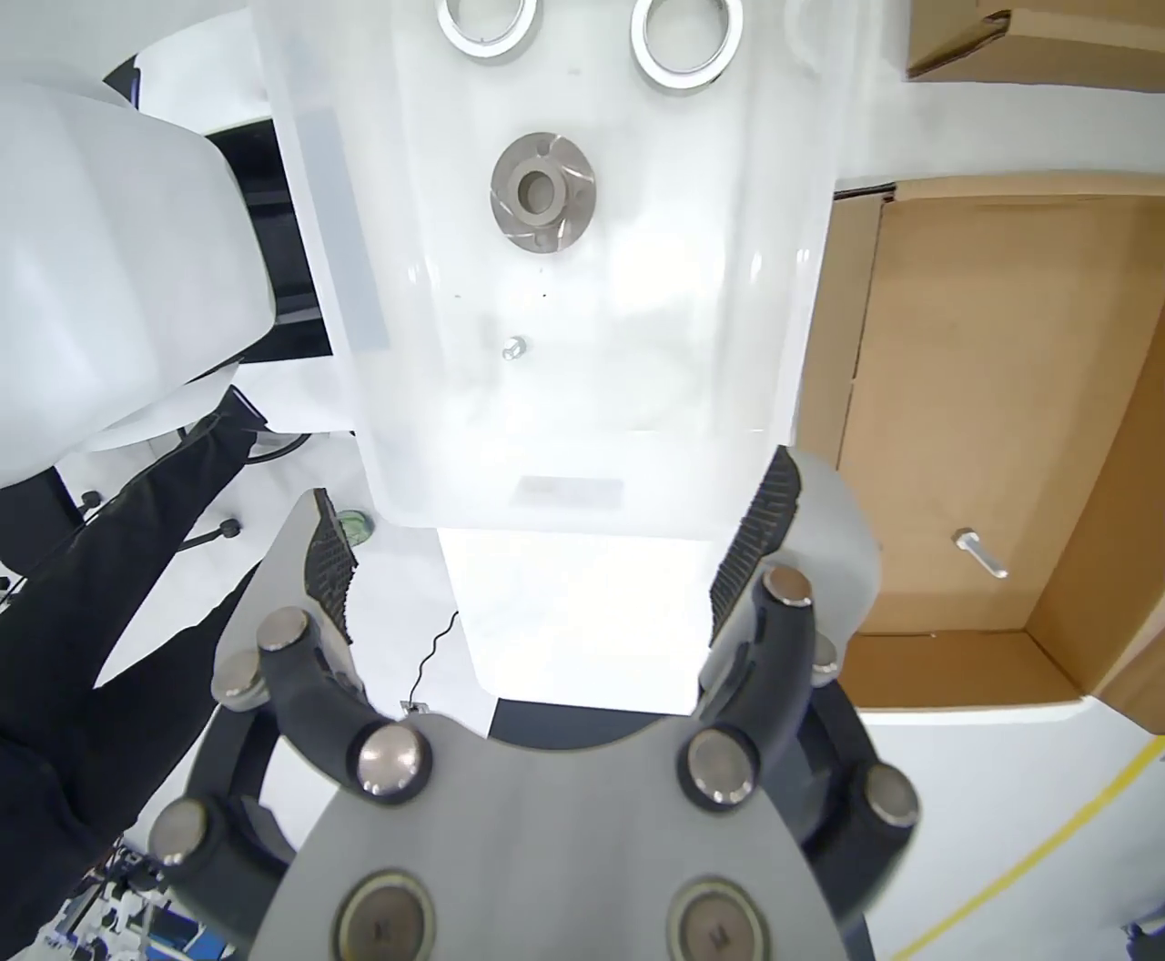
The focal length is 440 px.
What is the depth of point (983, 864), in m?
1.778
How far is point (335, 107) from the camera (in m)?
0.223
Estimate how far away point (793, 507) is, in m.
0.092
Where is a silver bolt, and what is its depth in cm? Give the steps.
Position in the image: (981, 553)
Edges: (957, 530), (1005, 578)
Size in the image = √((1005 - 957)² + (578 - 530)²) = 68 px
True size ≈ 3.9 cm
Depth = focal length · true size / size in the image = 440 · 3.9 / 68 = 25.2 cm
